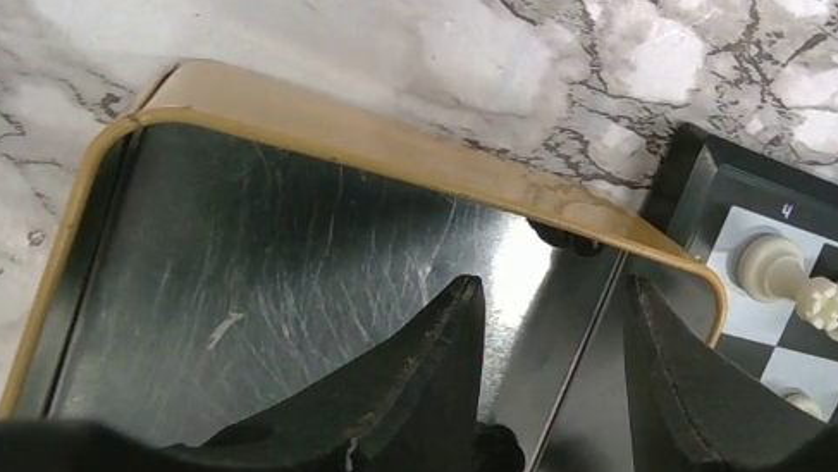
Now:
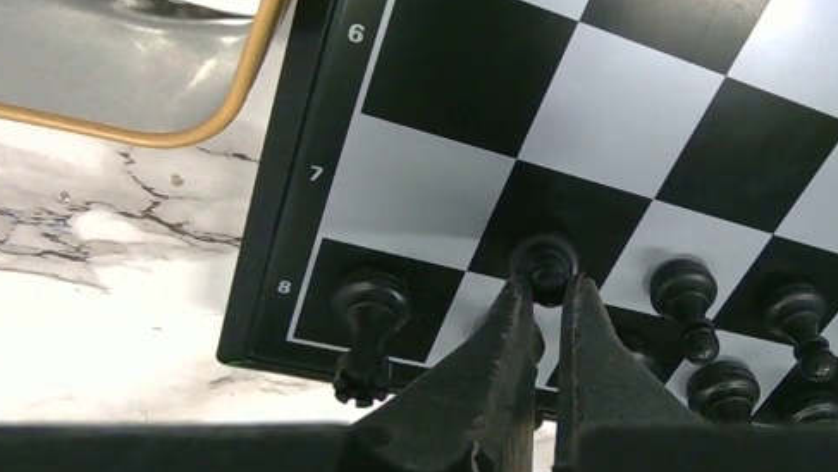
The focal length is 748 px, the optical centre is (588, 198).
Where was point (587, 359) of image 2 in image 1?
on the gripper
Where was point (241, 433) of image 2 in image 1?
on the gripper
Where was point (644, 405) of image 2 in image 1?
on the gripper
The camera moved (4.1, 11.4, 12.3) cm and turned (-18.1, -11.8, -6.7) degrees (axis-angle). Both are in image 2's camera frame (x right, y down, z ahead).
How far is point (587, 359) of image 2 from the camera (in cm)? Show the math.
Same point in image 1: it moves with the camera, so can't triangulate
Depth by eye ≈ 9.8 cm
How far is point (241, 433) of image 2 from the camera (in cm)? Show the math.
Same point in image 1: it moves with the camera, so can't triangulate
Depth by eye ≈ 3.4 cm
